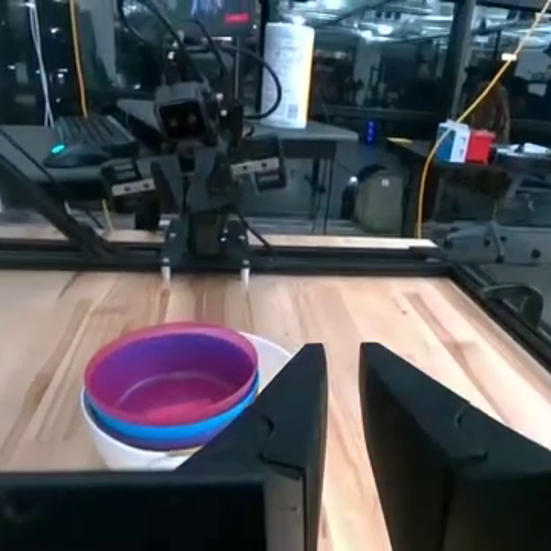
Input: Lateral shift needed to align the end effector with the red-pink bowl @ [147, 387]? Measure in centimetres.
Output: Maybe 12.9 centimetres to the left.
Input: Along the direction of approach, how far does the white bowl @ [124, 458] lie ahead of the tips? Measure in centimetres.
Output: Around 13.9 centimetres forward.
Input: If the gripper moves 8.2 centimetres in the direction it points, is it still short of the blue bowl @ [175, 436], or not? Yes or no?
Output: yes
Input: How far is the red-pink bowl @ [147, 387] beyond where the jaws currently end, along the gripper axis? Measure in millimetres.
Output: Looks like 232 millimetres.
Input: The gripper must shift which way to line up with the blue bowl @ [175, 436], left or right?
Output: Left.
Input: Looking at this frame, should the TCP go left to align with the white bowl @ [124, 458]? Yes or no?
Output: yes
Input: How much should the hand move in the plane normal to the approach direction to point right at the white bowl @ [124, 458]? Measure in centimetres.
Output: Move 11.5 centimetres to the left and 14.6 centimetres down.
